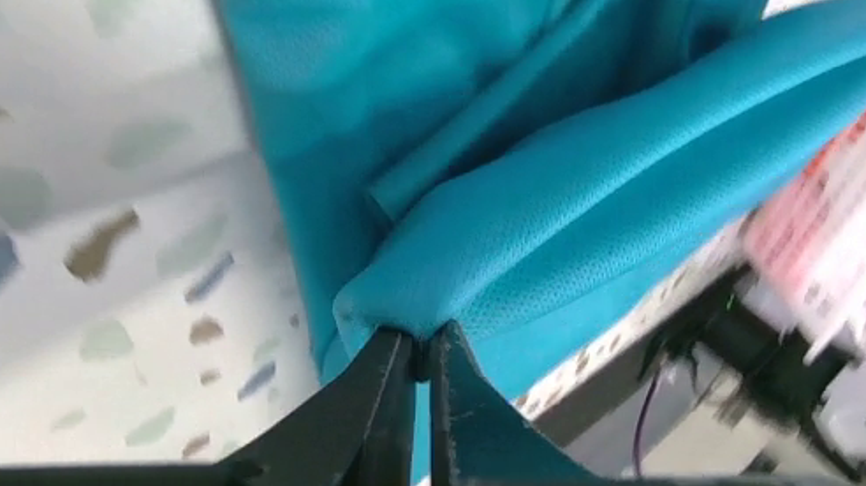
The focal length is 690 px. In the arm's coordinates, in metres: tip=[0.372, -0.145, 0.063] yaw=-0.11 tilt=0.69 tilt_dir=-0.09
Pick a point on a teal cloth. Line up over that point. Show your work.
Teal cloth: at (474, 208)
Spot straight below the gripper: (315, 211)
Gap right in the image ≈ 0.019 m
Gap up in the image ≈ 0.021 m
Image right, in the arm's axes = (cos(yaw), sin(yaw)) = (cos(-0.11), sin(-0.11)) = (0.994, -0.110)
Image up, in the arm's axes = (-sin(yaw), cos(yaw)) = (0.110, 0.994)
Move = gap right · image right + gap up · image up = 0.019 · (0.994, -0.110) + 0.021 · (0.110, 0.994) = (0.021, 0.019) m
Target = tip + move = (0.372, -0.145) + (0.021, 0.019) = (0.393, -0.126) m
Distance to move = √(0.021² + 0.019²) = 0.028 m
Already lined up (within 0.02 m)? 0.028 ≥ 0.02, so no
